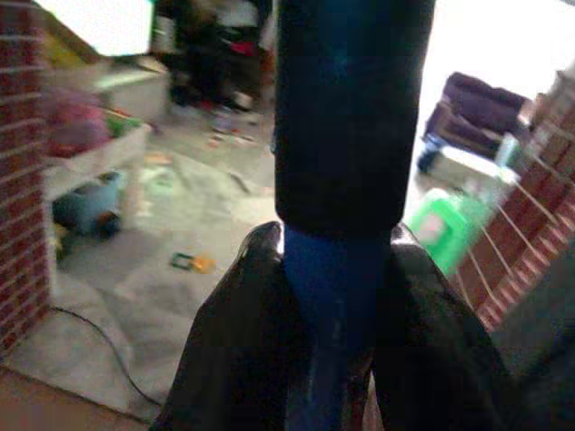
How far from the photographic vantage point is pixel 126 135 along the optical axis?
1067 mm

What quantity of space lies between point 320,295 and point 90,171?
1.030 meters

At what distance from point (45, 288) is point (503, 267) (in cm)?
98.3

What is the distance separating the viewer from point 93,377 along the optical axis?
33.83 inches

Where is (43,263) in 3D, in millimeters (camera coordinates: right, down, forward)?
(-565, 111, 850)

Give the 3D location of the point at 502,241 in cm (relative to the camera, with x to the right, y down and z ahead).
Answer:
(36.1, 4.4, 61.3)

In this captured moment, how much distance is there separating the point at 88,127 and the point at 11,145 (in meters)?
0.281

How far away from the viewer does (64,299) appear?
0.989 m

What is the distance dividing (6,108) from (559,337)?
0.962 meters

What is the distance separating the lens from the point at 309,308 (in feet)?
0.222

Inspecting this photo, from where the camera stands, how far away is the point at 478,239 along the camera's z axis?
2.237ft

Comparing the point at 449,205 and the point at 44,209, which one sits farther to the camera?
the point at 449,205

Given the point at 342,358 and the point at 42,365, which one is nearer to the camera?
the point at 342,358

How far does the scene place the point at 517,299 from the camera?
0.544 m

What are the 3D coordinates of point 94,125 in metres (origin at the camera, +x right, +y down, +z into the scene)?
(-0.492, -0.229, 0.931)

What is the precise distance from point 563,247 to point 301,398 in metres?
0.555

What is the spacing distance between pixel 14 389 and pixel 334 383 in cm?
100.6

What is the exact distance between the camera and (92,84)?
1.039 meters

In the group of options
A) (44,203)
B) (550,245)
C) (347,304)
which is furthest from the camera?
(44,203)

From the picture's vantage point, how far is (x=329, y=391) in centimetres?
7.7

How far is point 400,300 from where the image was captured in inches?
2.58

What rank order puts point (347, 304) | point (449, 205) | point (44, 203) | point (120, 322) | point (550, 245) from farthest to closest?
1. point (449, 205)
2. point (120, 322)
3. point (44, 203)
4. point (550, 245)
5. point (347, 304)

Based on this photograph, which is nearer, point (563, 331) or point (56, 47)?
point (563, 331)
